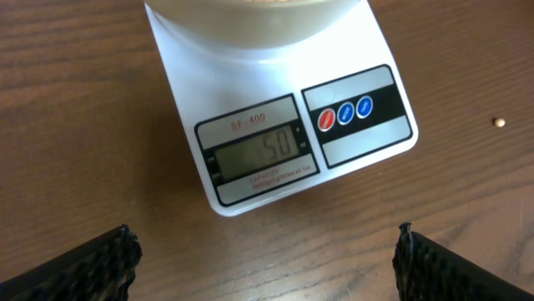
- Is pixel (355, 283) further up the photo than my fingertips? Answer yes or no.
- no
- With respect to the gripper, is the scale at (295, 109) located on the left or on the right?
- right
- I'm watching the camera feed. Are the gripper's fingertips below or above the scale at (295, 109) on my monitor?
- below
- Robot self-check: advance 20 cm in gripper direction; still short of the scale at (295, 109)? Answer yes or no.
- no
